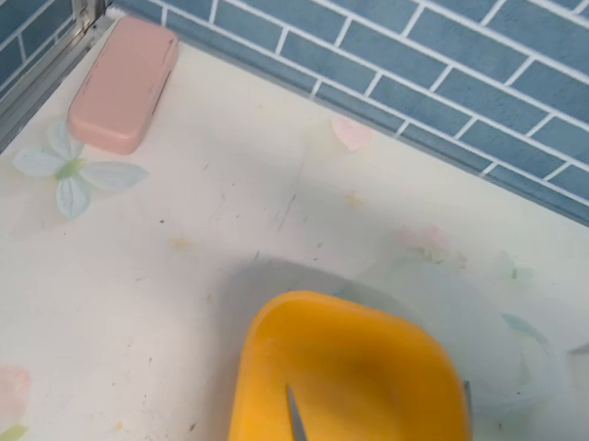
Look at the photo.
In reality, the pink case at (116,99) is 7 cm wide.
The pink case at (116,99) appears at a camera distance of 40 cm.
